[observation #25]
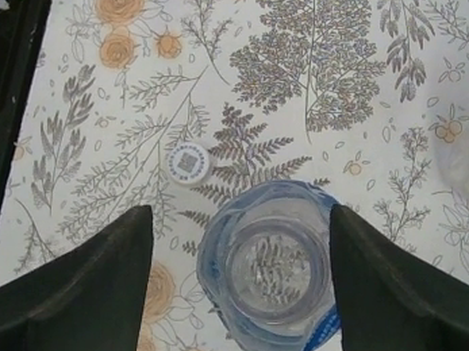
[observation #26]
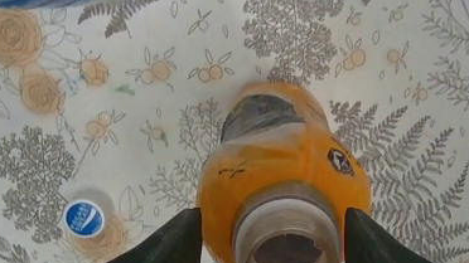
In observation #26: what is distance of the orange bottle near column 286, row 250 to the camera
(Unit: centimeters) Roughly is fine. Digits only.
14

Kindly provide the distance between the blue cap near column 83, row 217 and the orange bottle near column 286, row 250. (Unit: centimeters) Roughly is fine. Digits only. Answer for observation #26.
24

